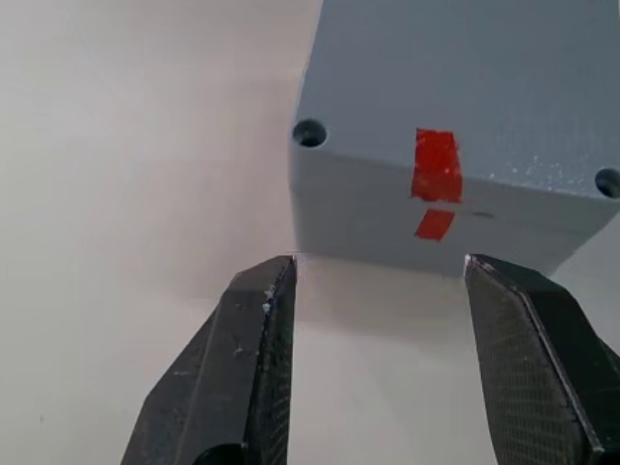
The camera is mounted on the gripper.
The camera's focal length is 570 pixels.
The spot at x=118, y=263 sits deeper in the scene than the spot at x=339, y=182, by 0.045 m.
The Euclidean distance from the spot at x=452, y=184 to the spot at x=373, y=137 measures 0.020 m.
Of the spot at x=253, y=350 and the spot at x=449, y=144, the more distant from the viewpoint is the spot at x=449, y=144.
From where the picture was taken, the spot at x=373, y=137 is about 0.124 m away.
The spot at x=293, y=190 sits 0.139 m from the camera.
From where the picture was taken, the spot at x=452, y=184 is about 0.123 m away.
